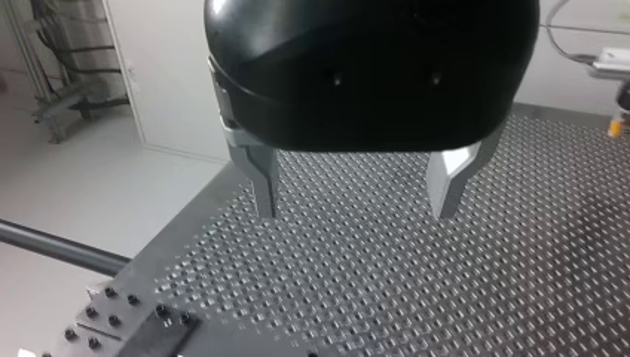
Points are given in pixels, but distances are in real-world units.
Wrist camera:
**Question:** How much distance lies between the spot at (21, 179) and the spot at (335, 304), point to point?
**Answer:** 186.8 centimetres or so.

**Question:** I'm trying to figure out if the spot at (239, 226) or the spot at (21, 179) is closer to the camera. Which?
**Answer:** The spot at (239, 226) is nearer.

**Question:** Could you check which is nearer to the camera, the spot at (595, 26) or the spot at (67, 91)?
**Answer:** The spot at (595, 26) is in front.

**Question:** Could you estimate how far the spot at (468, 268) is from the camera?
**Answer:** It's about 53.6 centimetres away.

